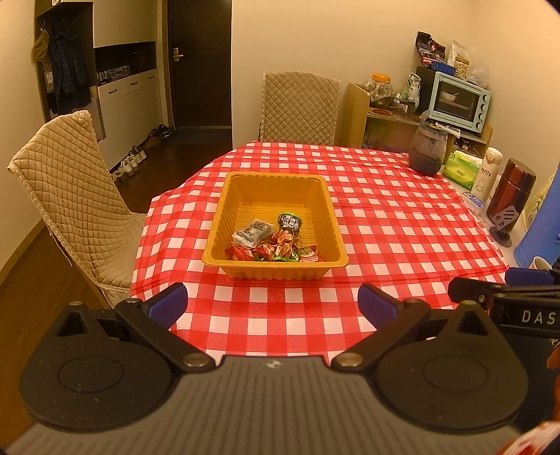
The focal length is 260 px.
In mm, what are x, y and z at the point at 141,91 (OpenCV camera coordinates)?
(-1460, -1448, 2391)

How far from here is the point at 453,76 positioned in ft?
3.479

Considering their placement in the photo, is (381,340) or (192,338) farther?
(192,338)

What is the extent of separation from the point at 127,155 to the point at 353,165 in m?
2.416

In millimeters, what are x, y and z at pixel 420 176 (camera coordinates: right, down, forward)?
(491, -147, 761)

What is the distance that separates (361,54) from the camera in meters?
1.311

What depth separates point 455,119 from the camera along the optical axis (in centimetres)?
120.6

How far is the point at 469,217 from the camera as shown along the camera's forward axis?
0.583 m

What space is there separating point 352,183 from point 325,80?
88.8 cm

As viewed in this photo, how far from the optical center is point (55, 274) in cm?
125.5

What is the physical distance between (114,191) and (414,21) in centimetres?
197.5

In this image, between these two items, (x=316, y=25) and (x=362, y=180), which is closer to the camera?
(x=362, y=180)

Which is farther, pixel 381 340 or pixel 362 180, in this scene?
pixel 362 180

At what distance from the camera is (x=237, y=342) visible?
33.4cm

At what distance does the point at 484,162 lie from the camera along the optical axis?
0.609 metres

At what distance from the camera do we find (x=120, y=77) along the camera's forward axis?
2099 millimetres

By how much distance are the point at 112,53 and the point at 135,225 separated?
2099 mm

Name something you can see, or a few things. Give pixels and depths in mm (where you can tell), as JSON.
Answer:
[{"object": "pale wrapped packet", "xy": [253, 233], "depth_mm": 466}, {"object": "orange tray", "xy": [326, 207], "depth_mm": 494}, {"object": "snacks", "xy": [272, 242]}, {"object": "dark pouch", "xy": [289, 224], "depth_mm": 486}]
